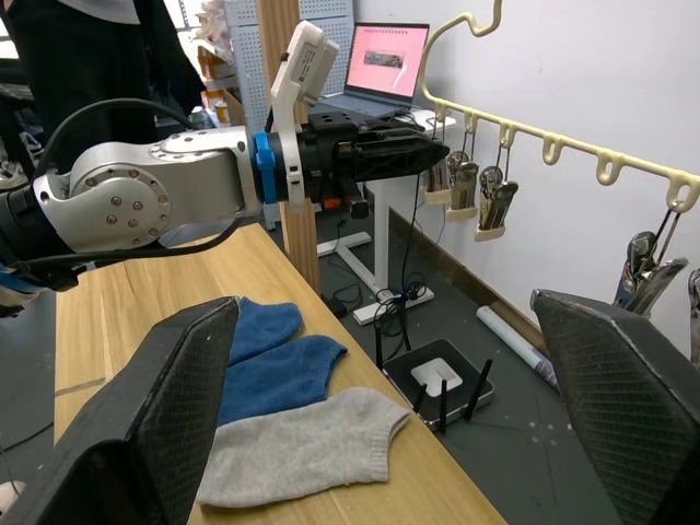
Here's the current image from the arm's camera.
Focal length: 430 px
point (638, 267) observed depth = 8.2 inches
shallower of point (221, 322) and point (245, 191) = point (221, 322)
point (510, 312) vs point (424, 167) farther = point (510, 312)
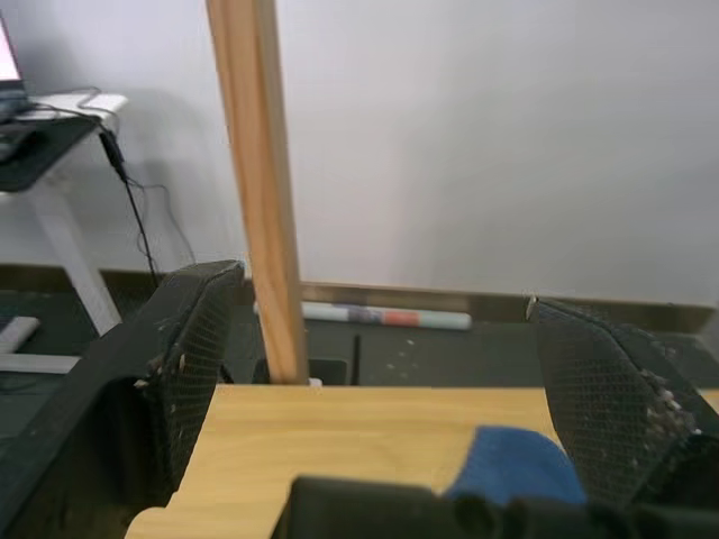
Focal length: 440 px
point (162, 185) observed depth = 40.7 inches
shallower of point (388, 520) and point (437, 458) = point (388, 520)
point (528, 471) vs point (165, 372) farther = point (528, 471)
